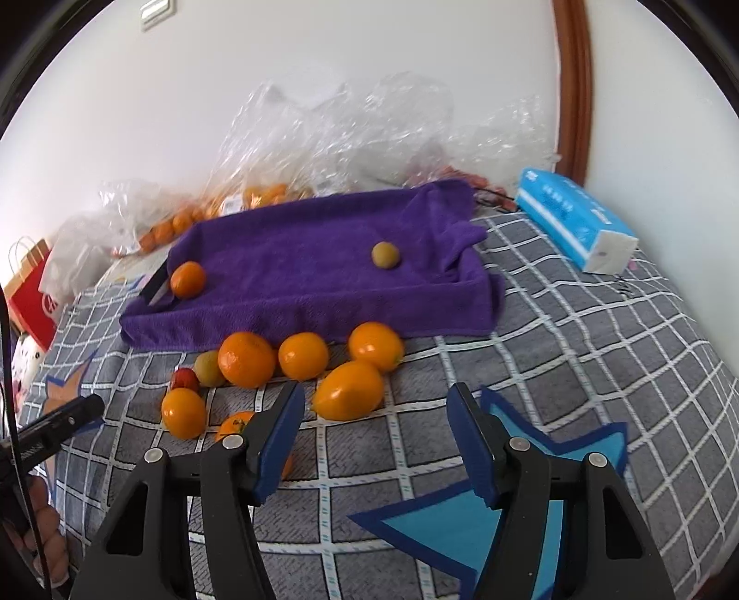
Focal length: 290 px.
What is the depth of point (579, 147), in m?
0.388
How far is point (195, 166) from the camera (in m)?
0.417
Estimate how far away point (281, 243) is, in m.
0.319
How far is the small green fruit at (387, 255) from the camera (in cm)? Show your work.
Actual size ≈ 2.5 cm
Edge pixels: (371, 255), (399, 255)
Size in pixels = 399 - 371 = 28 px
Depth = focal length × actual size / size in pixels = 290 × 2.5 / 28 = 25.9 cm
